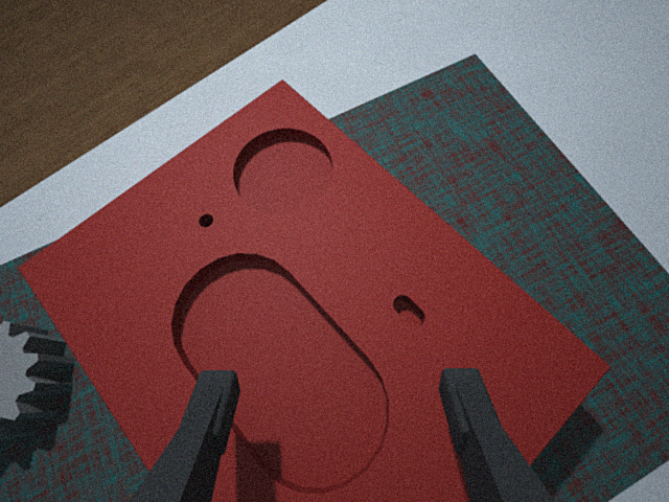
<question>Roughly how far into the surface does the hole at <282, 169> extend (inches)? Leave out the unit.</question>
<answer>0.3</answer>
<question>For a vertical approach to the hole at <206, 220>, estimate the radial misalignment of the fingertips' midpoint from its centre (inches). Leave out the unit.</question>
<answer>3.4</answer>
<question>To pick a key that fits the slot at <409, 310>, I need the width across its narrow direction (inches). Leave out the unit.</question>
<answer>0.3</answer>
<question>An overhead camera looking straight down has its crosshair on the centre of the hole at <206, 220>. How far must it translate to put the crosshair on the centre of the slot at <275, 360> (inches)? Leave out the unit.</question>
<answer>2.6</answer>
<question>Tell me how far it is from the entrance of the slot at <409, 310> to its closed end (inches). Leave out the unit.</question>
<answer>0.3</answer>
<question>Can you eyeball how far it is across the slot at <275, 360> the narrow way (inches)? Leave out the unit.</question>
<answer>2.0</answer>
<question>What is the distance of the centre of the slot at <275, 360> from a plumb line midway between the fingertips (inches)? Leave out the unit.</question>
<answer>1.0</answer>
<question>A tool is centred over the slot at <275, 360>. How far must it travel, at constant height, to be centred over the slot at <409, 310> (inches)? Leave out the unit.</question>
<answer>2.1</answer>
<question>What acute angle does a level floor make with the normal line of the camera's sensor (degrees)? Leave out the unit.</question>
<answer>70</answer>
